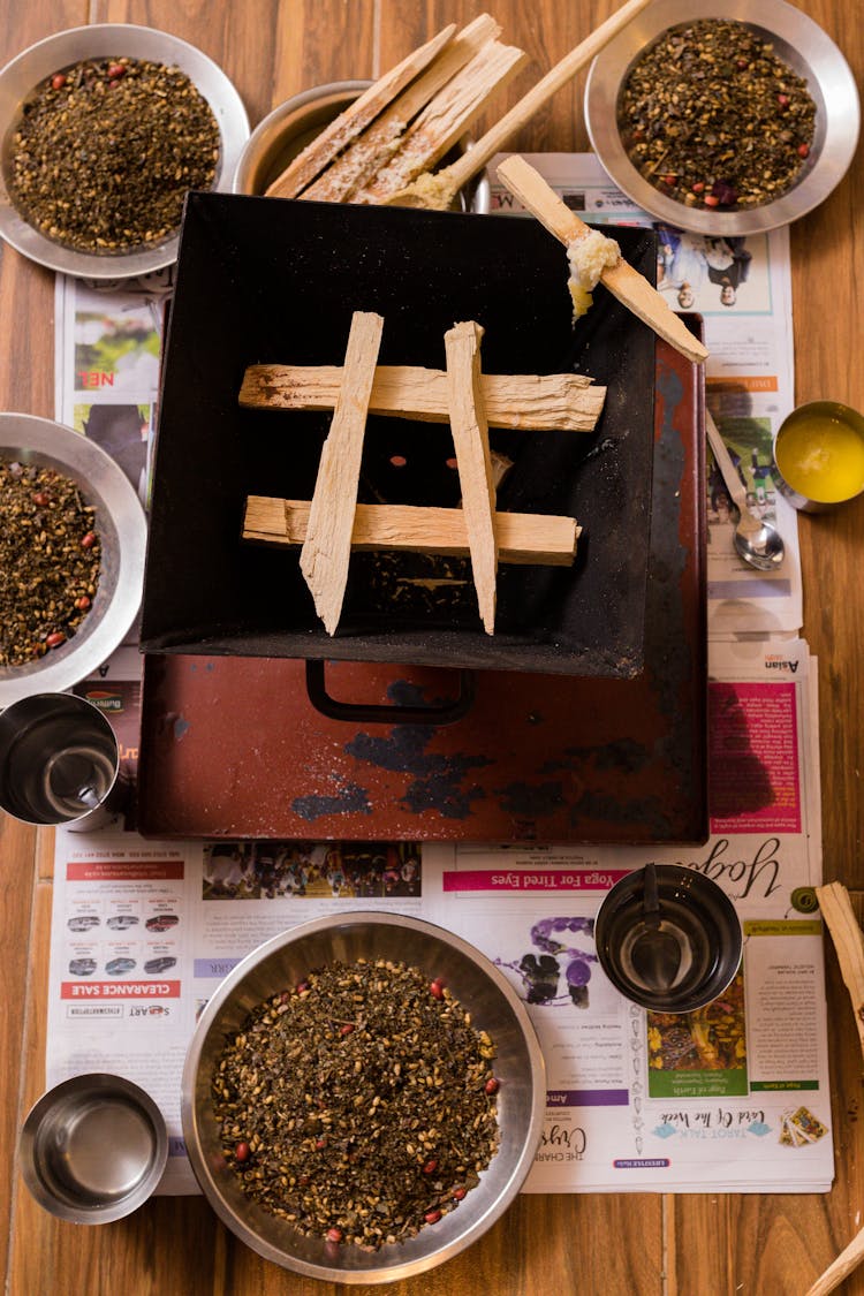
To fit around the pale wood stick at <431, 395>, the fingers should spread 3.1 cm.
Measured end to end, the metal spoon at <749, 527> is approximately 12.2 cm.
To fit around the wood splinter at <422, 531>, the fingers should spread 2.7 cm.
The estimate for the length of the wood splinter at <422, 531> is 19.3 cm.
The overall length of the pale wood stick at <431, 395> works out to 21.4 cm.
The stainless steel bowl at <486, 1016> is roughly 24.1 cm across.
